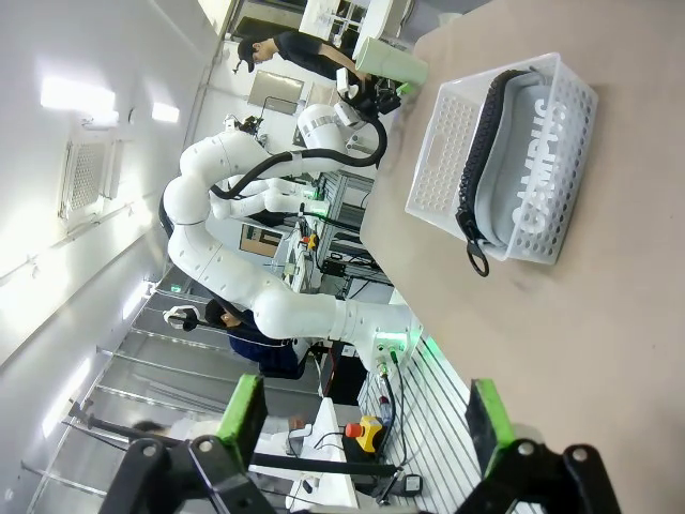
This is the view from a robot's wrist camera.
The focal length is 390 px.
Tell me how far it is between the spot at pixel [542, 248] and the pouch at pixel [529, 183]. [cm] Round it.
Around 7 centimeters
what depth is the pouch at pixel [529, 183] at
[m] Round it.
Around 0.33 meters
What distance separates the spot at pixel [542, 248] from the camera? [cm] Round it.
Around 36 centimeters
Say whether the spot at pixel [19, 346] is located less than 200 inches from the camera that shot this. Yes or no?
Yes
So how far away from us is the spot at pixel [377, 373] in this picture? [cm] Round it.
Around 99 centimeters
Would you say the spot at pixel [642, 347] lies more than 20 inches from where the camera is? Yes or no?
No
